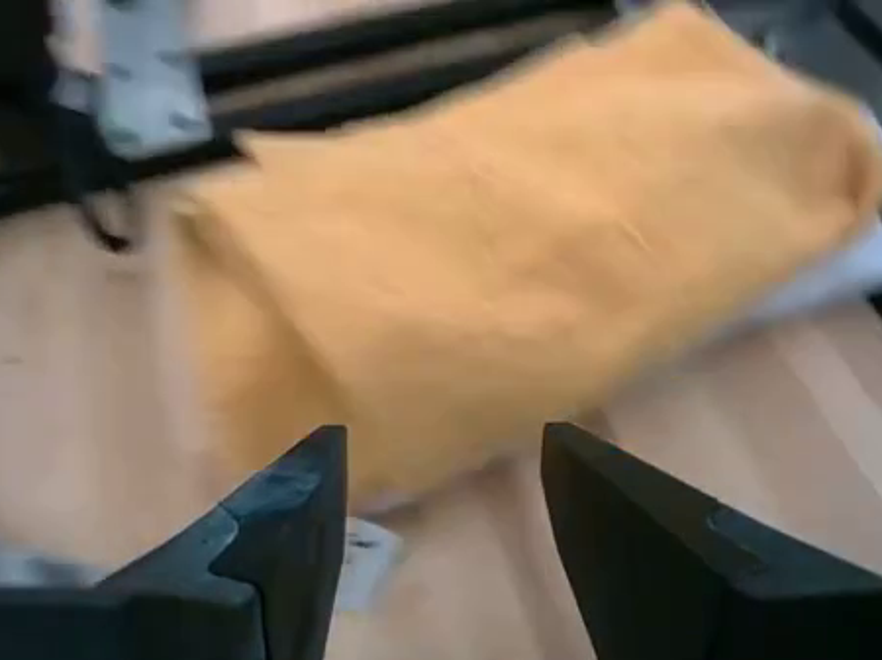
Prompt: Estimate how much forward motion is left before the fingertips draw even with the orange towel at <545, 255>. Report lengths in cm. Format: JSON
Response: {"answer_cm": 11.1}

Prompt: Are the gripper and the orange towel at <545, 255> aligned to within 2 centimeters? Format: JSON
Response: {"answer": false}

